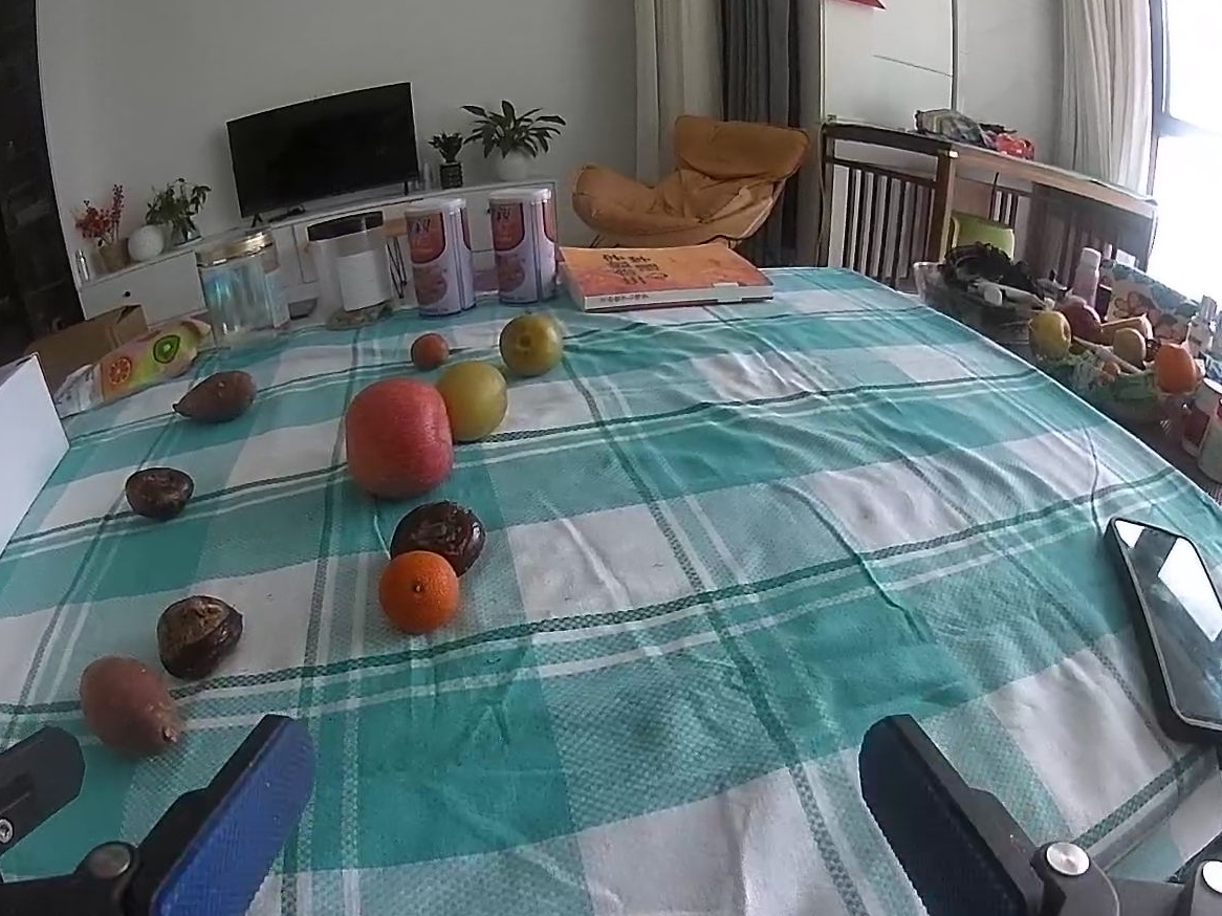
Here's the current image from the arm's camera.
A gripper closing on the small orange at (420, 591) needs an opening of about 36 mm.
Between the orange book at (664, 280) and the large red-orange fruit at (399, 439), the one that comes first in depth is the large red-orange fruit.
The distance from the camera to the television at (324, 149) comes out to 2360 mm.
